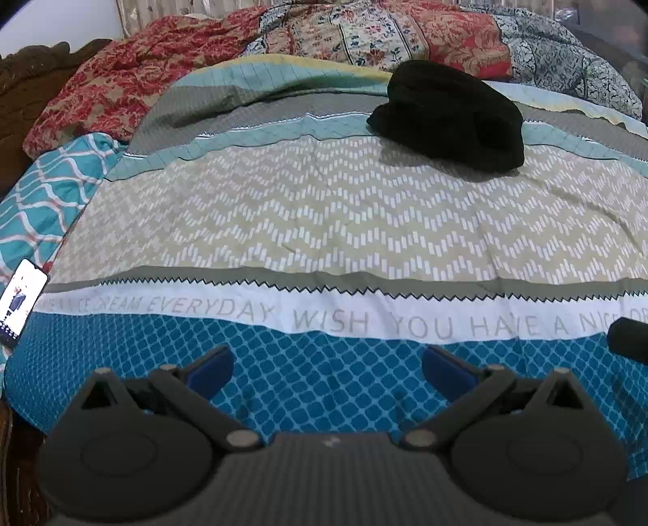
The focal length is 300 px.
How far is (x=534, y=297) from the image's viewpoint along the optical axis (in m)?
0.221

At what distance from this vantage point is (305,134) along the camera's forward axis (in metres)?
0.440

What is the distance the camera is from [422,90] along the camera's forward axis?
306mm

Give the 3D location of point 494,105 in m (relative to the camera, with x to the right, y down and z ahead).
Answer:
(0.206, -0.219, 0.296)

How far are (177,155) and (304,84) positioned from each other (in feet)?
0.958

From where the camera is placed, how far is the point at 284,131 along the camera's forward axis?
0.459 m

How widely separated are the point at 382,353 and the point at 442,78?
343 millimetres

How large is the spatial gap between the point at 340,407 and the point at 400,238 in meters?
0.167

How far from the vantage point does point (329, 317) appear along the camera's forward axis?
9.47 inches

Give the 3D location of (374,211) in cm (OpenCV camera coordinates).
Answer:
(4.5, -7.0, 30.8)

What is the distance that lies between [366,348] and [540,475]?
0.597 feet

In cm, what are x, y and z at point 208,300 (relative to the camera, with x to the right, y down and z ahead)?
(-11.1, 2.0, 25.8)

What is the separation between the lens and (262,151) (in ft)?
1.395

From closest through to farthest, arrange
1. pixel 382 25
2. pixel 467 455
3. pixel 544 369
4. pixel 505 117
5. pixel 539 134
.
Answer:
pixel 467 455 → pixel 544 369 → pixel 505 117 → pixel 539 134 → pixel 382 25

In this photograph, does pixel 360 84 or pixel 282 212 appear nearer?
pixel 282 212

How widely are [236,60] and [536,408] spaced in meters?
0.802

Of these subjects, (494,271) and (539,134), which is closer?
(494,271)

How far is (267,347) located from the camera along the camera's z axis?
227mm

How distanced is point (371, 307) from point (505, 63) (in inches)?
27.05

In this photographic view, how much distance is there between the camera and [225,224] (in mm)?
326

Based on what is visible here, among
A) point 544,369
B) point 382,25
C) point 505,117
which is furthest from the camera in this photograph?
point 382,25

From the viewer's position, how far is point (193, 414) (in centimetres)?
6.7

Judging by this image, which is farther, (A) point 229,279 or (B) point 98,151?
(B) point 98,151
